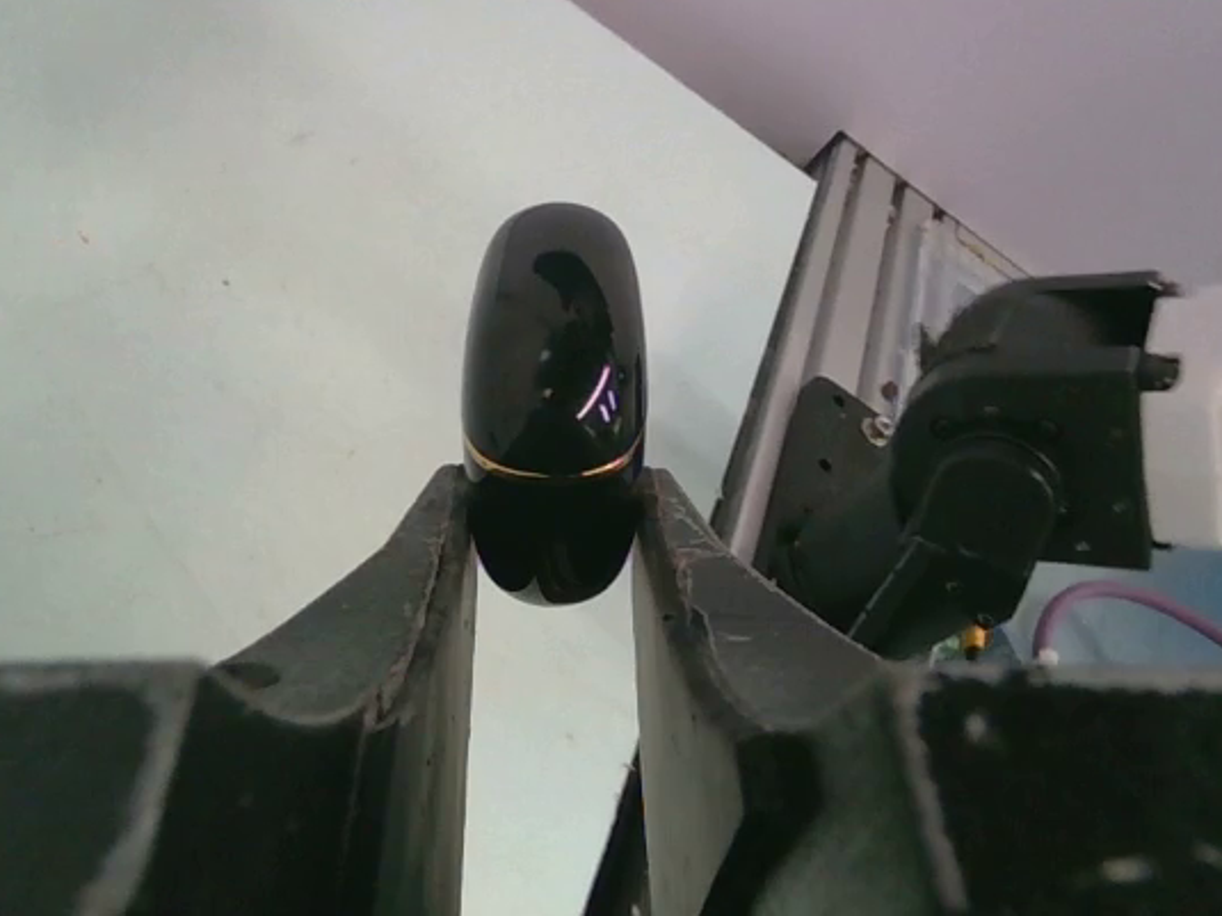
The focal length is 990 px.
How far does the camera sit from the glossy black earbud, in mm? 119 mm.
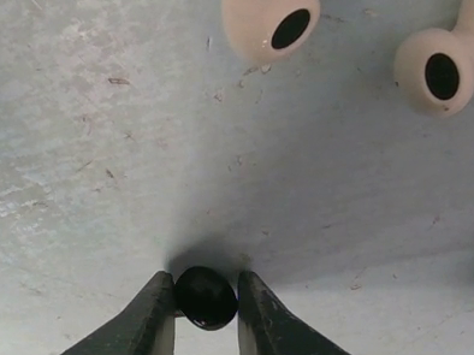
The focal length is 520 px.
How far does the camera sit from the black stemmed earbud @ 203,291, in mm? 140 mm.
